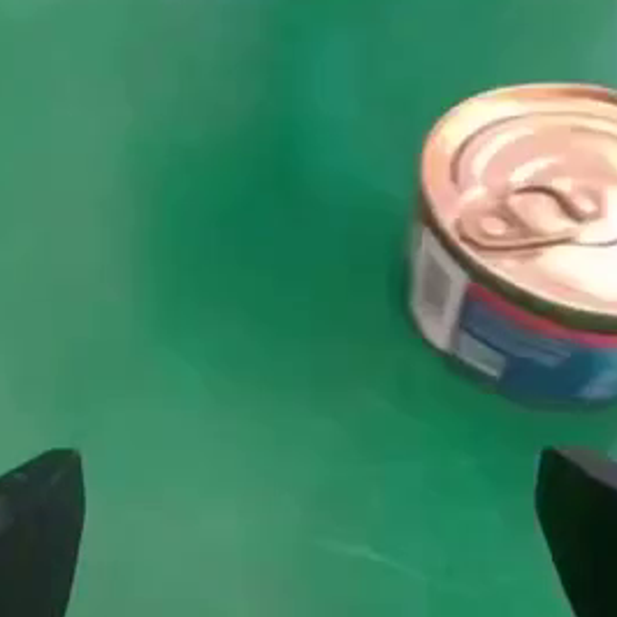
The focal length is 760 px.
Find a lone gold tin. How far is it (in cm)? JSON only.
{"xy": [597, 233], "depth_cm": 18.2}
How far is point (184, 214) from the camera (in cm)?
24.8
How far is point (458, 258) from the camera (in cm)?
18.1
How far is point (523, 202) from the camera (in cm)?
18.7
